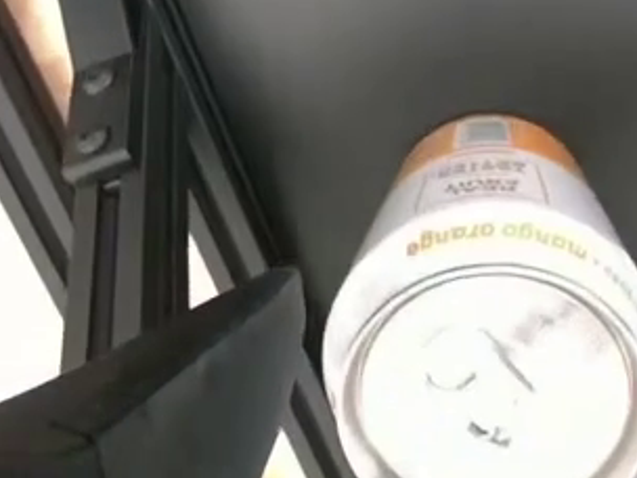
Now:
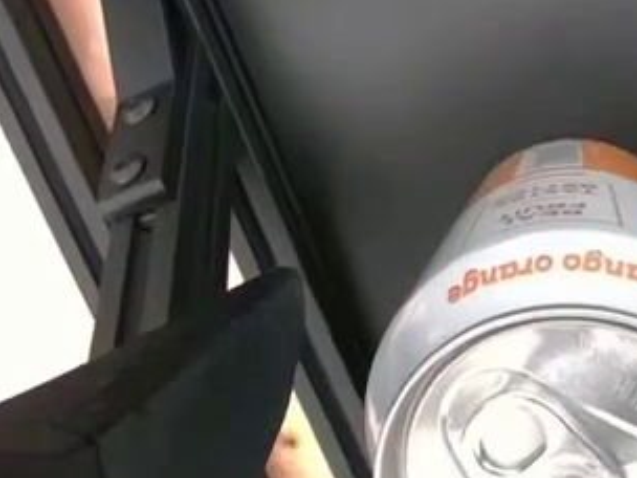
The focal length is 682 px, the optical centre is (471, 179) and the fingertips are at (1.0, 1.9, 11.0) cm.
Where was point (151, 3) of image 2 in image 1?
out of view
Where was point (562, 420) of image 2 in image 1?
[492, 352]
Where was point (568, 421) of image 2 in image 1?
[497, 354]
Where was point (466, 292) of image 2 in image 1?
[422, 248]
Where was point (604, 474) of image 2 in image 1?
[520, 395]
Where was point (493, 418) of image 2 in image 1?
[438, 349]
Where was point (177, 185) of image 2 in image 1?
[141, 154]
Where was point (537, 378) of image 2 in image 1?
[476, 319]
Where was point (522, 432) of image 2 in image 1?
[460, 361]
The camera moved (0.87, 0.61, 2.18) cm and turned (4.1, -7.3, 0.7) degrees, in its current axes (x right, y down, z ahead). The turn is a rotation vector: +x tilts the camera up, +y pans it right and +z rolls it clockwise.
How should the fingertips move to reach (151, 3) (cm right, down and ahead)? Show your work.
In image 1: out of view, so can't triangulate
Depth by eye: about 18.9 cm
Right of the camera = (x - centre x) * depth / focal length = (151 - 471) * 18.9 / 682 = -8.9 cm
Down from the camera = (y - centre y) * depth / focal length = (3 - 179) * 18.9 / 682 = -4.9 cm
From the fingertips = (right, down, depth) - fingertips = (-8.9, -4.9, 18.9) - (1.0, 1.9, 11.0) = (-9.9, -6.8, 7.9) cm
Between the fingers? no
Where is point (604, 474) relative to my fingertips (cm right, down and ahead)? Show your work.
In image 1: (520, 395)
Lens distortion: small
Without the rotation = (520, 395) rotated by (-4.1, 7.3, -0.7) degrees = (614, 453)
Parallax in y = 453 - 474 = -21 px
Pixels from centre = 453 - 179 = 274 px
Depth = (focal length * move down - pixels from centre * move ahead) / parallax = (682 * 0.61 - 274 * 2.18) / (-21) = (416.02 - 597.32) / (-21) = -181.3 / (-21) = 8.6 cm
Right of the camera = (x - centre x) * depth / focal length = (604 - 471) * 8.6 / 682 = 1.7 cm
Down from the camera = (y - centre y) * depth / focal length = (474 - 179) * 8.6 / 682 = 3.7 cm
From the fingertips = (right, down, depth) - fingertips = (1.7, 3.7, 8.6) - (1.0, 1.9, 11.0) = (0.7, 1.8, -2.4) cm
Between the fingers? maybe
